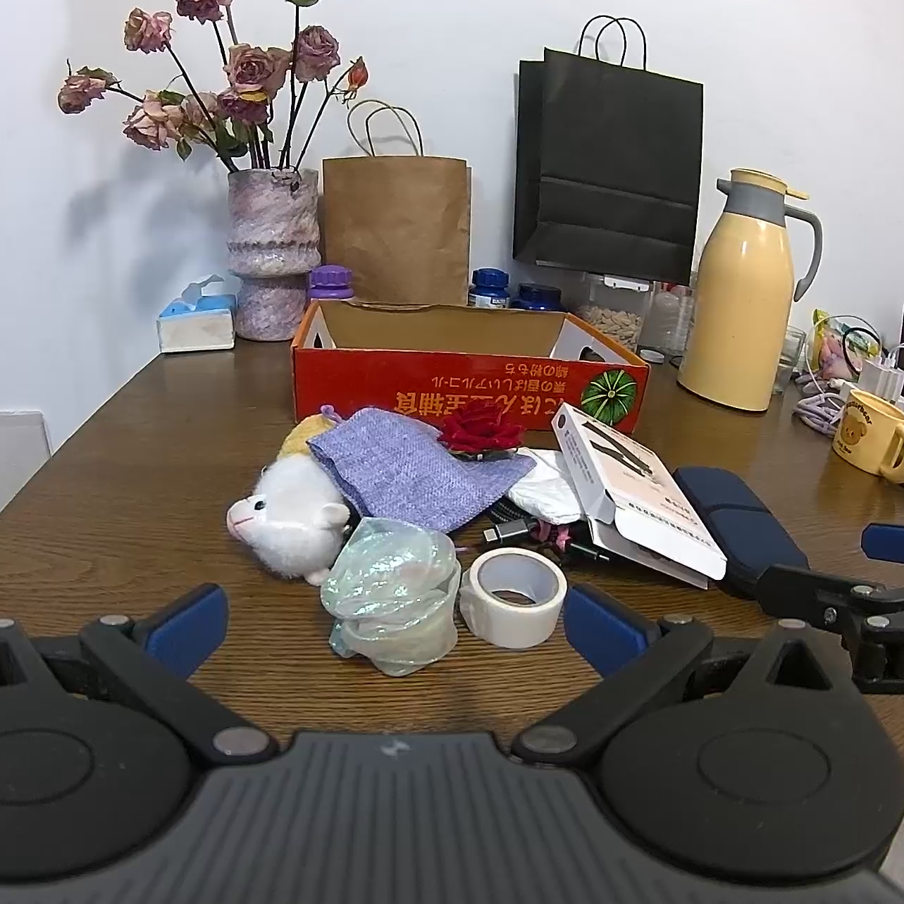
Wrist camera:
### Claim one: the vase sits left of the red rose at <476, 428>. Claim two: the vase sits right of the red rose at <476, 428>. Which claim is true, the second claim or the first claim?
the first claim

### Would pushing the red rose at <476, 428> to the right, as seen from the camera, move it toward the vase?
no

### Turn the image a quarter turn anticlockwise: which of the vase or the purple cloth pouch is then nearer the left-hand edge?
the vase

